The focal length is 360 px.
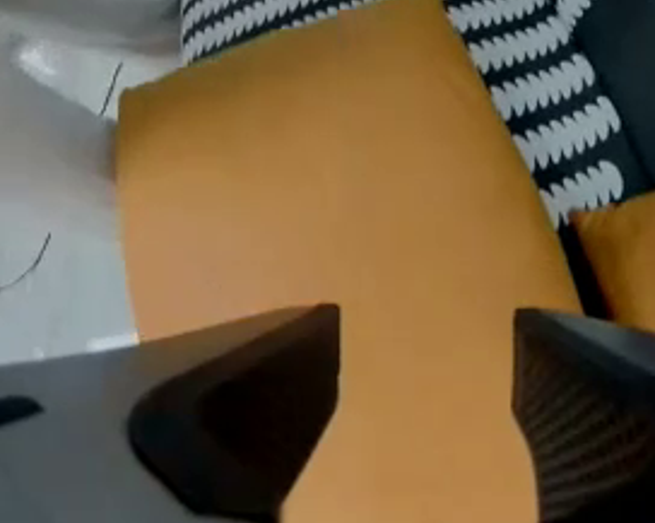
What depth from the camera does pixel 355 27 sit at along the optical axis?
29.3 centimetres

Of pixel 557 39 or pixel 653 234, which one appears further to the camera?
pixel 557 39

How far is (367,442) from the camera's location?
27.7 centimetres

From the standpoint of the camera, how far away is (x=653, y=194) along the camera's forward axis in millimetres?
243

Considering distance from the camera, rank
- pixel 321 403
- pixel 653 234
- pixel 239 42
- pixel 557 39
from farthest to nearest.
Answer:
pixel 239 42, pixel 557 39, pixel 653 234, pixel 321 403

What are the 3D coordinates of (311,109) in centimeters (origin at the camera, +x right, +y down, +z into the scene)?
(-1.7, -12.7, 29.7)

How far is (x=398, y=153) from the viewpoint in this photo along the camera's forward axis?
0.27 m

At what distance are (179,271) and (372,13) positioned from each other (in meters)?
0.29

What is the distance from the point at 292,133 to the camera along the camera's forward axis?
0.30 meters

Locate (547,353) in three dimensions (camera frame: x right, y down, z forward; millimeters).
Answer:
(50, 25, 79)

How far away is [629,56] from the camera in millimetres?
256

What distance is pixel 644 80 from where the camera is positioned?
0.25 meters

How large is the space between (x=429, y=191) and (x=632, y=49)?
0.933 ft

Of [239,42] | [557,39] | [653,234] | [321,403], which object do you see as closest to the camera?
[321,403]

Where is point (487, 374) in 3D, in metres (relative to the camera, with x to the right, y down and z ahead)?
(0.110, 0.087, 0.255)

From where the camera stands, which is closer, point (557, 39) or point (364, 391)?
point (364, 391)

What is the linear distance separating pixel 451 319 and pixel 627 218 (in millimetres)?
189

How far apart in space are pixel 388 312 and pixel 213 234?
0.16 m

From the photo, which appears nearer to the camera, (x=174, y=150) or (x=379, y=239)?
(x=379, y=239)

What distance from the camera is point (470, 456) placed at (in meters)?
0.26

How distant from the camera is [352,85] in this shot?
28.7 cm

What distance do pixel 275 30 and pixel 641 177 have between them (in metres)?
0.52

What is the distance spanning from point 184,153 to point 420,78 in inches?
9.01
